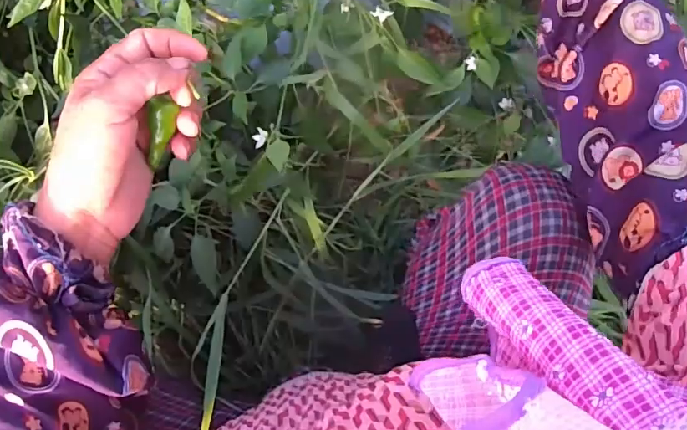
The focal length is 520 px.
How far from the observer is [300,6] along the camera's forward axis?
0.44 meters

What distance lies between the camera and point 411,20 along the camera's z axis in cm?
59.3

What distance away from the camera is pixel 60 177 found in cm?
25.3

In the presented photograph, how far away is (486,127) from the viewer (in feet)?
1.95

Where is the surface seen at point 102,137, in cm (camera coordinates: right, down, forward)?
(-12.7, -3.8, 24.8)

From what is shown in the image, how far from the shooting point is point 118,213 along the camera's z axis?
28.1 centimetres

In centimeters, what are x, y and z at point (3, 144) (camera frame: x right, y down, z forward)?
(-32.0, -5.4, 40.4)

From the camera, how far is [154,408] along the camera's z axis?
0.39 meters

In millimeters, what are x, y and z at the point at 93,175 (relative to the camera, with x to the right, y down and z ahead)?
(-135, -18, 254)

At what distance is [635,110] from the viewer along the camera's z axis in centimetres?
30.6

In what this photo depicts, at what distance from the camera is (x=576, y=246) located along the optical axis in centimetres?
33.3

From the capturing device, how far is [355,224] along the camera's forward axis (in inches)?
25.19
